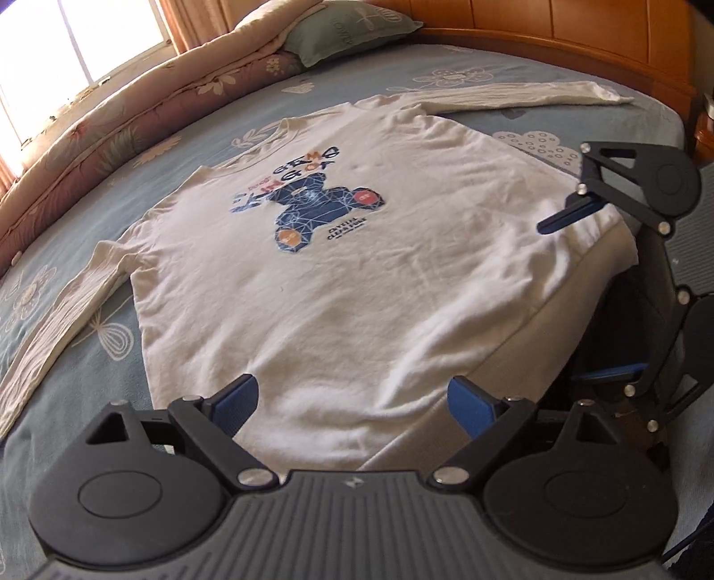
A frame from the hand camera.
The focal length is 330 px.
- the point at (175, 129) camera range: 30.6 in
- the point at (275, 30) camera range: 30.5 in
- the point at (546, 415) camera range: 3.3 in
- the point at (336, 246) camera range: 10.2 in
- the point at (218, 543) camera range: 1.6 in
